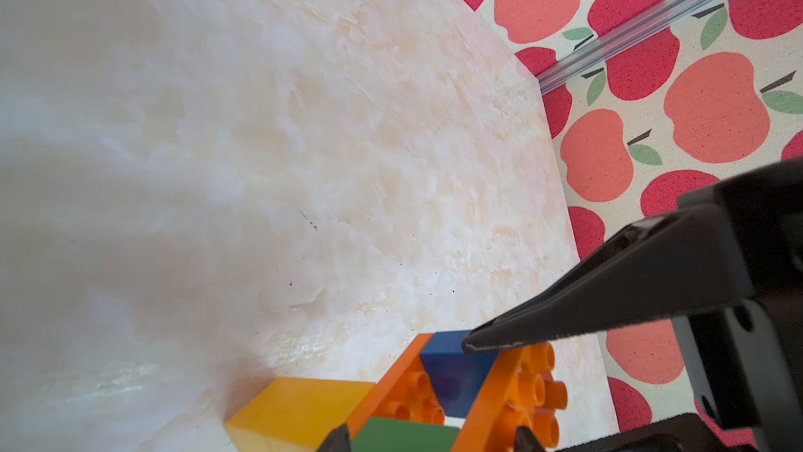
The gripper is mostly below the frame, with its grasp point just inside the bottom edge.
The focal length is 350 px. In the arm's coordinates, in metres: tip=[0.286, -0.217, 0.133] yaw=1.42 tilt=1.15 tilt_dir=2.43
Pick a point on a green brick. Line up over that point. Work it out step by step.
Green brick: at (403, 450)
Going straight down, the gripper lands at: (430, 441)
Gap right in the picture ≈ -0.005 m
Gap up in the picture ≈ -0.002 m
Picture right, in the arm's axes = (cos(yaw), sin(yaw)) = (cos(1.42), sin(1.42)) = (0.150, 0.989)
Picture up, in the arm's axes = (-sin(yaw), cos(yaw)) = (-0.989, 0.150)
Move = gap right · picture right + gap up · picture up = -0.005 · (0.150, 0.989) + (-0.002) · (-0.989, 0.150) = (0.001, -0.005) m
New position = tip + move = (0.286, -0.217) + (0.001, -0.005) = (0.287, -0.222) m
Length of the move = √(0.001² + (-0.005)²) = 0.005 m
Lined up to begin with (within 0.02 m)? 0.005 < 0.02, so yes
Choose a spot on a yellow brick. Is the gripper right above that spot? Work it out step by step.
Yellow brick: at (290, 414)
Going straight down, the gripper lands at: (430, 441)
Gap right in the picture ≈ 0.003 m
Gap up in the picture ≈ 0.006 m
Picture right, in the arm's axes = (cos(yaw), sin(yaw)) = (cos(1.42), sin(1.42)) = (0.150, 0.989)
Picture up, in the arm's axes = (-sin(yaw), cos(yaw)) = (-0.989, 0.150)
Move = gap right · picture right + gap up · picture up = 0.003 · (0.150, 0.989) + 0.006 · (-0.989, 0.150) = (-0.005, 0.004) m
New position = tip + move = (0.286, -0.217) + (-0.005, 0.004) = (0.281, -0.213) m
Length of the move = √((-0.005)² + 0.004²) = 0.006 m
Lined up (within 0.02 m)? 0.006 < 0.02, so yes
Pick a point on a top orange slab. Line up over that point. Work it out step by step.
Top orange slab: at (493, 414)
Going straight down, the gripper lands at: (430, 441)
Gap right in the picture ≈ 0.007 m
Gap up in the picture ≈ 0.006 m
Picture right, in the arm's axes = (cos(yaw), sin(yaw)) = (cos(1.42), sin(1.42)) = (0.150, 0.989)
Picture up, in the arm's axes = (-sin(yaw), cos(yaw)) = (-0.989, 0.150)
Move = gap right · picture right + gap up · picture up = 0.007 · (0.150, 0.989) + 0.006 · (-0.989, 0.150) = (-0.005, 0.008) m
New position = tip + move = (0.286, -0.217) + (-0.005, 0.008) = (0.281, -0.209) m
Length of the move = √((-0.005)² + 0.008²) = 0.009 m
Lined up to begin with (within 0.02 m)? 0.009 < 0.02, so yes
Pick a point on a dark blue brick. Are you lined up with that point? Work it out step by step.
Dark blue brick: at (451, 379)
Going straight down, the gripper lands at: (430, 441)
Gap right in the picture ≈ 0.029 m
Gap up in the picture ≈ 0.018 m
Picture right, in the arm's axes = (cos(yaw), sin(yaw)) = (cos(1.42), sin(1.42)) = (0.150, 0.989)
Picture up, in the arm's axes = (-sin(yaw), cos(yaw)) = (-0.989, 0.150)
Move = gap right · picture right + gap up · picture up = 0.029 · (0.150, 0.989) + 0.018 · (-0.989, 0.150) = (-0.013, 0.031) m
New position = tip + move = (0.286, -0.217) + (-0.013, 0.031) = (0.273, -0.186) m
Length of the move = √((-0.013)² + 0.031²) = 0.034 m
Lined up (within 0.02 m)? 0.034 ≥ 0.02, so no
